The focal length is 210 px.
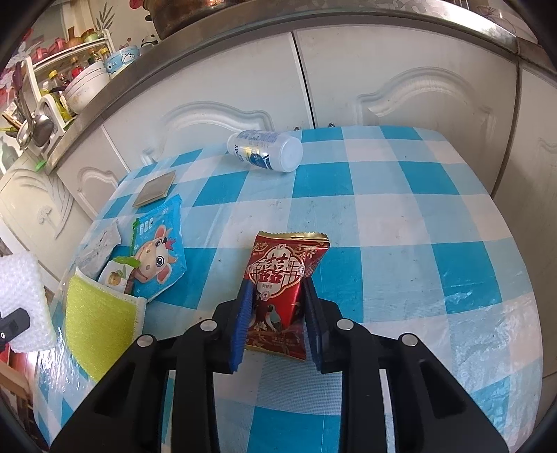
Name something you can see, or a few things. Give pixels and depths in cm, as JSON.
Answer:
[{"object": "blue cartoon wrapper", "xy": [158, 254], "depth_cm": 16.4}, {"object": "red snack wrapper", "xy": [282, 285], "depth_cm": 11.0}, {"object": "white bottle", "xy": [266, 149], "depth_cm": 20.4}]

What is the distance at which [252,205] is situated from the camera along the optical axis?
20.2 cm

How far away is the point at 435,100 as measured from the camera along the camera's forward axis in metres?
0.22

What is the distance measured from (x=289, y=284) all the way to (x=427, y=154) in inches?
8.99

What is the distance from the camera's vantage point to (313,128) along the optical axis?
29.0 cm

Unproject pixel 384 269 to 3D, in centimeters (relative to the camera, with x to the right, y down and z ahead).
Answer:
(7.0, 2.6, 13.0)

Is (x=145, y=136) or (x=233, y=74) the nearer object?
(x=233, y=74)

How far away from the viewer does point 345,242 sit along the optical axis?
0.15m

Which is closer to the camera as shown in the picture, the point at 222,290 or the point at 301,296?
the point at 301,296

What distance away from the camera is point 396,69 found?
0.20 m

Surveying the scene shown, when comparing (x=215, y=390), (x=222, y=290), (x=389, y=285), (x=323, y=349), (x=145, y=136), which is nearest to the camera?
(x=323, y=349)

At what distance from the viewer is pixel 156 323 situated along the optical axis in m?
0.14

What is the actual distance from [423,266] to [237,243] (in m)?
0.14

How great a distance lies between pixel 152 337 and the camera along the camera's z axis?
0.07 m

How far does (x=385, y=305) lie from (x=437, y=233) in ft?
0.25

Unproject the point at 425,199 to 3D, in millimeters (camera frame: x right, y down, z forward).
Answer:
(131, -28, 159)

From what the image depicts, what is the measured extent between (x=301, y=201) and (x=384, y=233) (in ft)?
0.26

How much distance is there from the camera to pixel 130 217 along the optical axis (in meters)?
0.25
